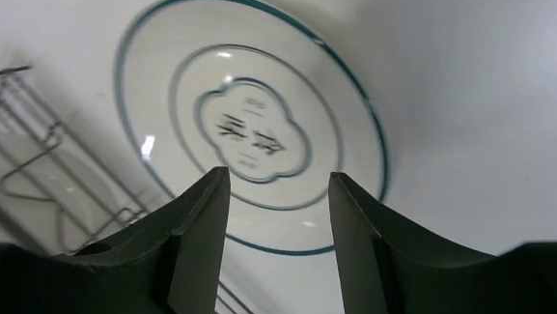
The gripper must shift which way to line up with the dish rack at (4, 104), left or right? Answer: Left
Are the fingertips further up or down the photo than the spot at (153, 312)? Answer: Up
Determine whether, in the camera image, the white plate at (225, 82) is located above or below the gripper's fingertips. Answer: Above
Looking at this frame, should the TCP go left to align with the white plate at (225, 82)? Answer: Yes
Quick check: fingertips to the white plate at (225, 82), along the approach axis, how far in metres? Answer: 0.11 meters
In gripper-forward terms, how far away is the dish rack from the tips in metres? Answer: 0.20 meters
